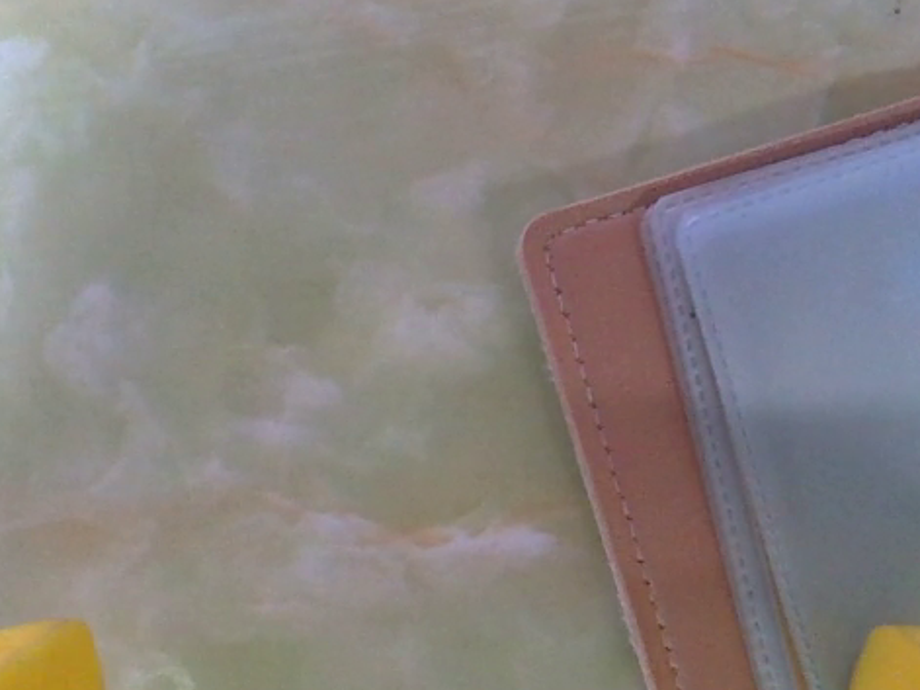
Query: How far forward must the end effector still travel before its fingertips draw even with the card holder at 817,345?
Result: 0.9 in
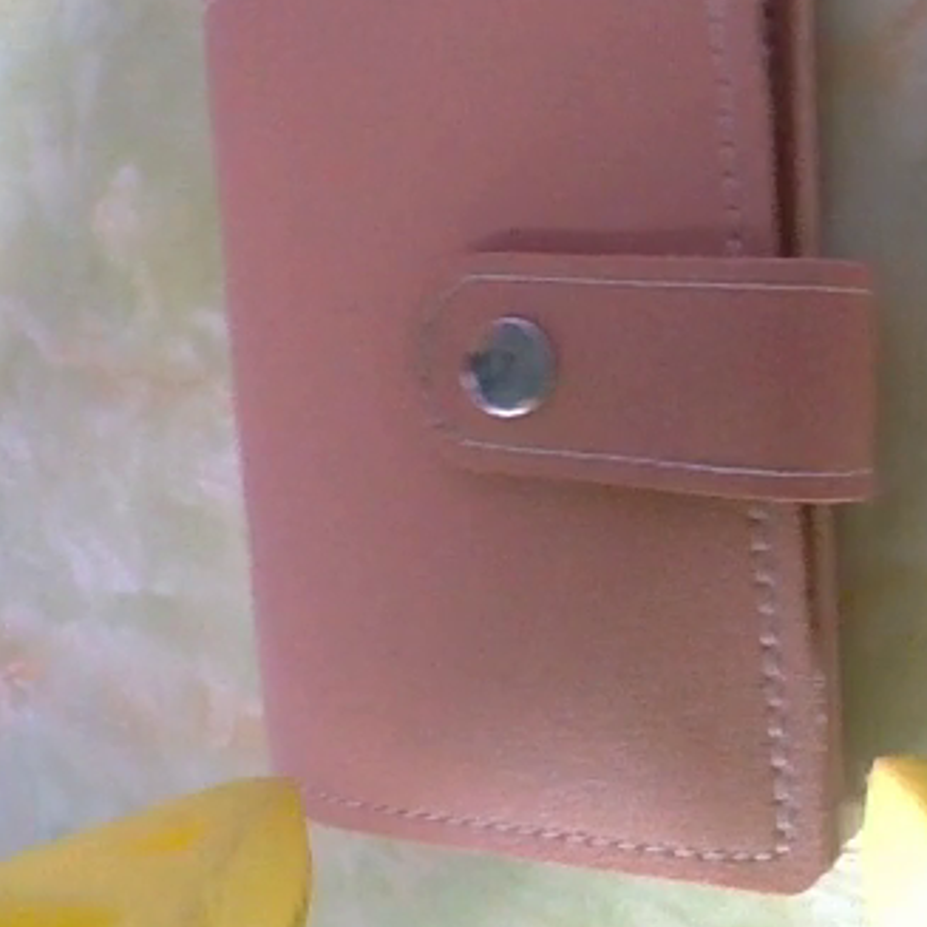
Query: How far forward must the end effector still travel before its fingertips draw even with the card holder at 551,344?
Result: 0.8 in
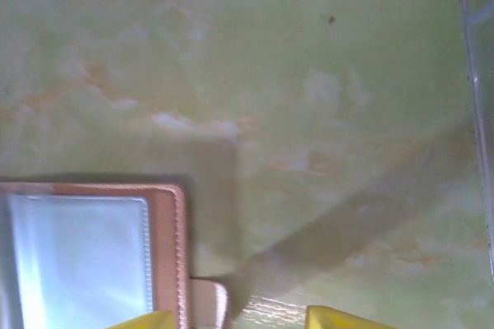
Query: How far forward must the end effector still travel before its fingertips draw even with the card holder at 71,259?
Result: 1.8 in
